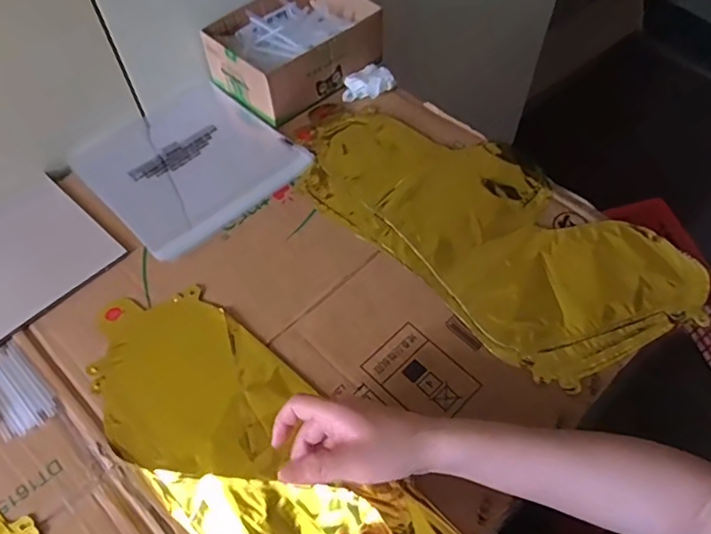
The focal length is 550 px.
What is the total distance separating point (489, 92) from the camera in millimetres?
1425

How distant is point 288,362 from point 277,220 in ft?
0.555

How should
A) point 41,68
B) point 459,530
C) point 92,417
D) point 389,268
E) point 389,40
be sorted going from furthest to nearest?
point 389,40, point 41,68, point 389,268, point 92,417, point 459,530

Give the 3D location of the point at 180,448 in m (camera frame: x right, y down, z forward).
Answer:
(-0.146, 0.152, 0.448)

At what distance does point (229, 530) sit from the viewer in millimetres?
389

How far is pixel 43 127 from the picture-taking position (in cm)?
64.8

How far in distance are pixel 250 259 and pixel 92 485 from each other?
0.814 feet

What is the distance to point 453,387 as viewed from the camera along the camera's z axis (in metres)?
0.483

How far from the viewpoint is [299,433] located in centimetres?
40.5

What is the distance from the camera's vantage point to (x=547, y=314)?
0.523 metres

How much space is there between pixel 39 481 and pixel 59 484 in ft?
0.058

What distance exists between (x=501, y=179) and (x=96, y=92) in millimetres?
481

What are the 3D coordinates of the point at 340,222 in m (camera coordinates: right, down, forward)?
(-0.016, -0.045, 0.589)

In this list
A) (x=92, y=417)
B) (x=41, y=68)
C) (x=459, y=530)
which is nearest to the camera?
(x=459, y=530)

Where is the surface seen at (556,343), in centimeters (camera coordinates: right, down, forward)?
(18.9, 7.3, 50.9)

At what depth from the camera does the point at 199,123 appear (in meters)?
0.733

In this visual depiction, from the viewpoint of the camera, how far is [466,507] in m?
0.423

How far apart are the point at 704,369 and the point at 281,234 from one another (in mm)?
625

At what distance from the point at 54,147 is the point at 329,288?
37.9cm

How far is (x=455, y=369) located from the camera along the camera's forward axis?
49.4 cm

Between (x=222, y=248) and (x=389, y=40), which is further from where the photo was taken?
(x=389, y=40)

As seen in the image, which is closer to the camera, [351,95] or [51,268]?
[51,268]

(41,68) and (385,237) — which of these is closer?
(385,237)
